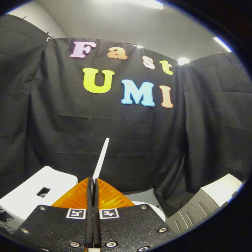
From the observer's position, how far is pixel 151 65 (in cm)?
126.2

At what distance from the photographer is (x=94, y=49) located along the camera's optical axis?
3.418ft

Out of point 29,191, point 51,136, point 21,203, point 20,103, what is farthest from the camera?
point 51,136

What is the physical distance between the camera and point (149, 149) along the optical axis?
50.15 inches

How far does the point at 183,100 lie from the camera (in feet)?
4.339

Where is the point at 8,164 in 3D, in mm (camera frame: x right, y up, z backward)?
(-887, -349, -483)

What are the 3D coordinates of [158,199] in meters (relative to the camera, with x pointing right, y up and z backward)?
(0.517, -1.083, -1.189)

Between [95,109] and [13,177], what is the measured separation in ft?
3.542

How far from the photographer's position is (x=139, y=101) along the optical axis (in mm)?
1204

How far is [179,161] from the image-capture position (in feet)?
4.174

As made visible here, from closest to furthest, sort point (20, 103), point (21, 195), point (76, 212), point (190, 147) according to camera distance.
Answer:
point (76, 212), point (21, 195), point (20, 103), point (190, 147)

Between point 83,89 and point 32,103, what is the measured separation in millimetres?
517

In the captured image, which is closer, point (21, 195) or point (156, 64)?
point (21, 195)

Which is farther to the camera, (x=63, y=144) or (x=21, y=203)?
(x=63, y=144)

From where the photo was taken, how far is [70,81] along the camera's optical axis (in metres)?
0.951

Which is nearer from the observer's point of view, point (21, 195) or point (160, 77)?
point (21, 195)

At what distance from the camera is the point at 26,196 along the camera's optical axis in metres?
0.195

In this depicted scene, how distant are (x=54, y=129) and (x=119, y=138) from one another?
2.154 ft

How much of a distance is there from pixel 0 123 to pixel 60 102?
59.9 cm

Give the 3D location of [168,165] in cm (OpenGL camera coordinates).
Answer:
(59.4, -57.1, -136.1)

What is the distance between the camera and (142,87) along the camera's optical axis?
3.980 ft

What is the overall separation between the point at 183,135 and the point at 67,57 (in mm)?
1659

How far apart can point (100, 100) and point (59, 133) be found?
55.2cm
